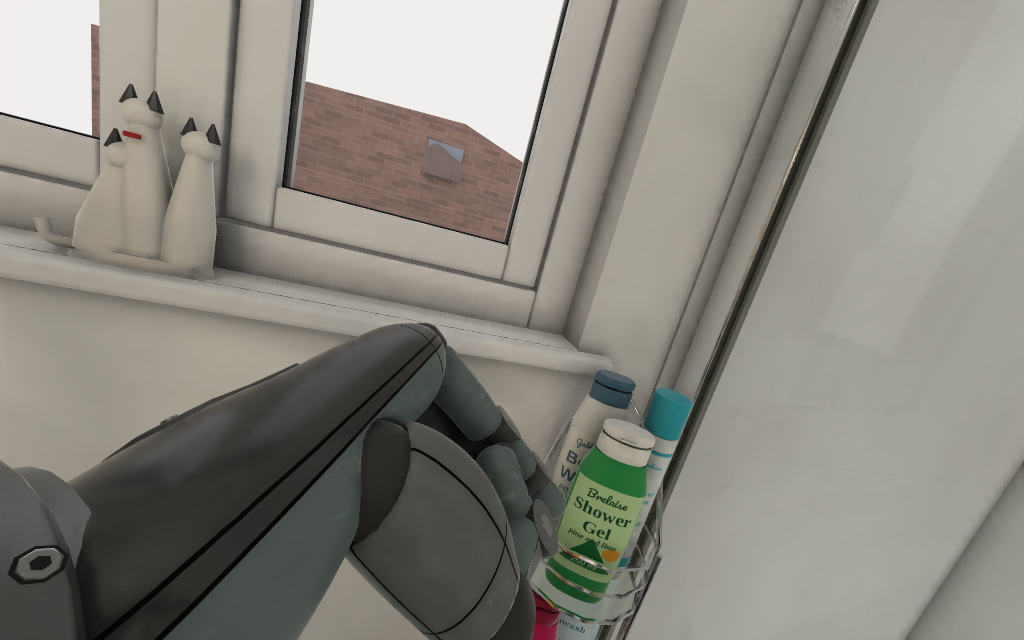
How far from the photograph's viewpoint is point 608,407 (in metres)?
0.37

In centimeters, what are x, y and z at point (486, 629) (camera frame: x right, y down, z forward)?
(-0.6, 7.5, 8.7)

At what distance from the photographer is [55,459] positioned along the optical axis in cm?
35.3

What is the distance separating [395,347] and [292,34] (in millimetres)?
412

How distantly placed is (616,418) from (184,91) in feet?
1.70

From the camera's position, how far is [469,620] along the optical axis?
85 millimetres

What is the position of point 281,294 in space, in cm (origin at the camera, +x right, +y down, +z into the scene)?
(-22.5, -2.5, 35.2)

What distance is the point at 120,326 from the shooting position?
0.33 meters

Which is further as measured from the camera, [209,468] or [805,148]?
[805,148]

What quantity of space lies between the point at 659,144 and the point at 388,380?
0.41 meters

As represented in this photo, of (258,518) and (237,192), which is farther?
(237,192)

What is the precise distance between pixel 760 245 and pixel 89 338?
0.67 metres

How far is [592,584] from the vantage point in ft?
1.16

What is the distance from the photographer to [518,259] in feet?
1.49

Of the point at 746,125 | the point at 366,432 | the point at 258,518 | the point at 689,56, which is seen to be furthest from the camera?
the point at 746,125

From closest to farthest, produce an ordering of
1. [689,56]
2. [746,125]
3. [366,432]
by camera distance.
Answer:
[366,432] < [689,56] < [746,125]

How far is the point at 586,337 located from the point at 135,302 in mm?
448

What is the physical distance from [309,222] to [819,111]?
546 millimetres

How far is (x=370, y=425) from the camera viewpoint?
8.6 centimetres

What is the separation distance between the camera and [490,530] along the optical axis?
0.09 metres

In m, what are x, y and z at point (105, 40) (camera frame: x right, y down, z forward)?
(-0.362, -0.249, 0.322)

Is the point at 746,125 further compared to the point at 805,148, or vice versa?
the point at 746,125

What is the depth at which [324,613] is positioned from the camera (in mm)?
470
